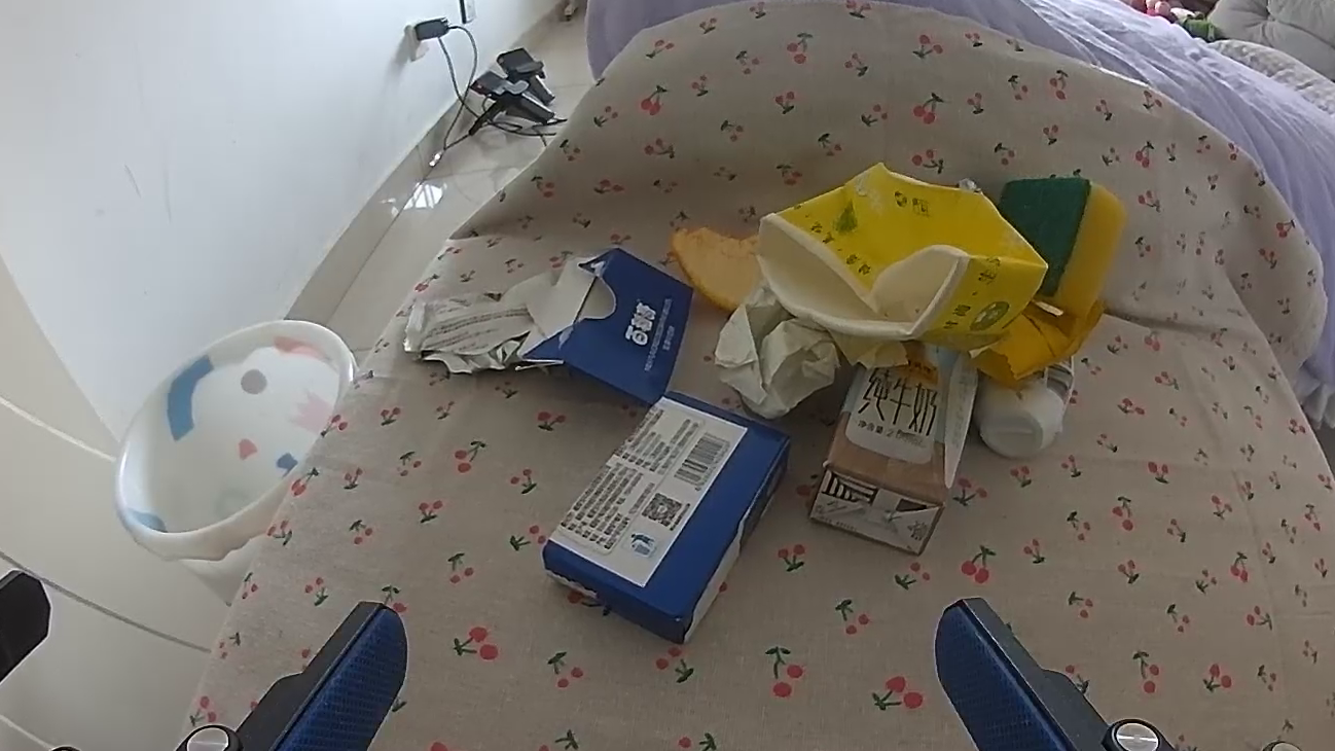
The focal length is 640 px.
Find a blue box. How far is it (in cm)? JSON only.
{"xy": [650, 539], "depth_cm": 21.7}
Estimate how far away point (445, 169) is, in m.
1.274
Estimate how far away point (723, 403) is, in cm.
29.3
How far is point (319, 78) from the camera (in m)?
0.803
